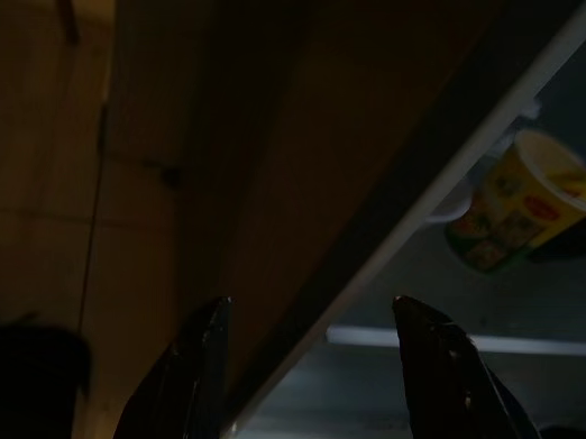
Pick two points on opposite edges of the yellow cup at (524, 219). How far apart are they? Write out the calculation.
Real size ≈ 12.5 cm
Endpoints: (484, 272), (574, 154)
Apparent size = √((574 − 484)² + (272 − 154)²) = 148 px
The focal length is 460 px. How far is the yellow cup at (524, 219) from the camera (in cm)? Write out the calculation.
Distance = focal length × real size ÷ apparent size = 460 × 12.5 ÷ 148 = 38.9 cm
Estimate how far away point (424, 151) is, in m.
0.178
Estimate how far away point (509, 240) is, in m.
0.384
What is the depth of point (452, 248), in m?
0.424
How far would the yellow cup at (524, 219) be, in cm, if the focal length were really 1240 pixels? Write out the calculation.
Distance = focal length × real size ÷ apparent size = 1240 × 12.5 ÷ 148 = 104.7 cm
